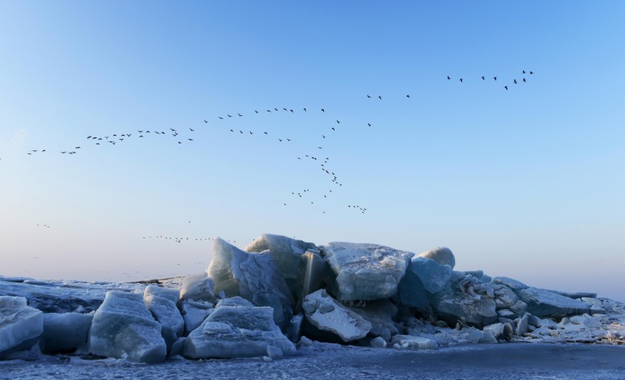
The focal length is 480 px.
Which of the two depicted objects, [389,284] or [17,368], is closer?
[17,368]

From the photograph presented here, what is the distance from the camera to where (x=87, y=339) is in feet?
23.2

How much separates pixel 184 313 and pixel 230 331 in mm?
1404

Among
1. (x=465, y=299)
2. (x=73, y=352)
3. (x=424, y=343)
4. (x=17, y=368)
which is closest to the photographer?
(x=17, y=368)

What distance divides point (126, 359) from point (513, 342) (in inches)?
330

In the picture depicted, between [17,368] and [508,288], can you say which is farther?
[508,288]

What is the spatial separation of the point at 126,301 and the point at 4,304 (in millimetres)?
1651

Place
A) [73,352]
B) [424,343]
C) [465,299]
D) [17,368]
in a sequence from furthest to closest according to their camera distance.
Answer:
[465,299] → [424,343] → [73,352] → [17,368]

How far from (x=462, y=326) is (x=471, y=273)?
340 cm

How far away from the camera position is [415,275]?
40.4ft

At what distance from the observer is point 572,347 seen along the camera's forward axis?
1005 centimetres

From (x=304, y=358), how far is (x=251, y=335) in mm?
929

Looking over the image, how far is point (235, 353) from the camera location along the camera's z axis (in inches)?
285

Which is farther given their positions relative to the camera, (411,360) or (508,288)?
(508,288)

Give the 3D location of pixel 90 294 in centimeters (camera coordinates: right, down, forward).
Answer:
(-405, 191, 877)

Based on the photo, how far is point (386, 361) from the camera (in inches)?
299

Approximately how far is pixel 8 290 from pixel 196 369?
4.07 meters

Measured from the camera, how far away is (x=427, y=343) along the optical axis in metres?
9.39

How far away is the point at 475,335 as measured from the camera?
10867mm

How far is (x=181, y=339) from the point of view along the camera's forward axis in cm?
738

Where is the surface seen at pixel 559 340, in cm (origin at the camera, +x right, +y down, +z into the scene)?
(567, 346, 1105)

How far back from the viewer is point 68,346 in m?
7.03

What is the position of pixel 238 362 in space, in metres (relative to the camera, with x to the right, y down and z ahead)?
(-1.07, 2.48, 6.93)
